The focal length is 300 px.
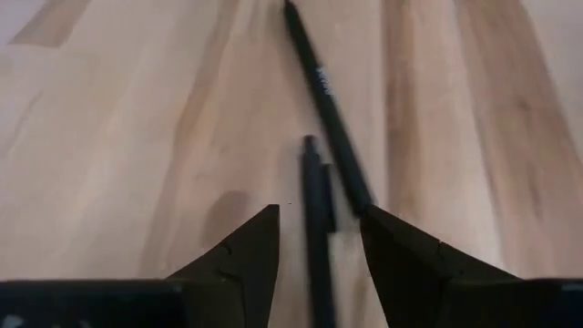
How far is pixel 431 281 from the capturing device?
0.201ft

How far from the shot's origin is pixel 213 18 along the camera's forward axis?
0.177m

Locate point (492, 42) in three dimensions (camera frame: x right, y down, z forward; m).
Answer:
(0.112, -0.070, 0.167)

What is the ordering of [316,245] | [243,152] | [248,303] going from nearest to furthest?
[248,303], [316,245], [243,152]

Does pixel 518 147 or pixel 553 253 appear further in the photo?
pixel 518 147

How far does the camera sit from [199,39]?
0.555 feet

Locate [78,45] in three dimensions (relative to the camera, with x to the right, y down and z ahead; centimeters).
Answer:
(-12.4, -6.9, 16.8)

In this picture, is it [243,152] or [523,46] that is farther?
[523,46]

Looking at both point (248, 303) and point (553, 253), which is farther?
point (553, 253)

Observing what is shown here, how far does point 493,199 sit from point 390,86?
71 millimetres

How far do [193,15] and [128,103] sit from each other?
0.231ft

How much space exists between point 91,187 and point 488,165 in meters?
0.175

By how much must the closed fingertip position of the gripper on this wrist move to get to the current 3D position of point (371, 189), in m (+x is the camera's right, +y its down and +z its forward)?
(0.021, -0.008, 0.017)

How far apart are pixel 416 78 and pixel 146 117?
0.455ft

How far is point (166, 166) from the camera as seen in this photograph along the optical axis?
0.132 metres

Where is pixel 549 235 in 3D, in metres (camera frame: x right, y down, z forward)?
(0.101, 0.028, 0.117)

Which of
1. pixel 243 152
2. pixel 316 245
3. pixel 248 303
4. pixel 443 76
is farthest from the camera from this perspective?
pixel 443 76

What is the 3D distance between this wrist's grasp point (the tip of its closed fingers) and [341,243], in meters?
0.016

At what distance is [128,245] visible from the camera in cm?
11.6

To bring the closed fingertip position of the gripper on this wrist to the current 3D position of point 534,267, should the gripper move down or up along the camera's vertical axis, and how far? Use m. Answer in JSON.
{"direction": "down", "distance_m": 0.020}

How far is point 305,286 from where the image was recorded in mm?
109

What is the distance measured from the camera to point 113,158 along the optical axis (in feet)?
0.439

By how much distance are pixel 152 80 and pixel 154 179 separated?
58mm

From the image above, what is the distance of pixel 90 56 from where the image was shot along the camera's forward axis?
0.536 ft

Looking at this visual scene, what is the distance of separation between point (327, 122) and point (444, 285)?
92 millimetres

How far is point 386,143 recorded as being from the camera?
5.38 inches

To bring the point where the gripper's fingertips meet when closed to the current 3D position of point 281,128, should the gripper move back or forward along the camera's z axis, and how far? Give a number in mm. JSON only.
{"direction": "forward", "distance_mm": 32}
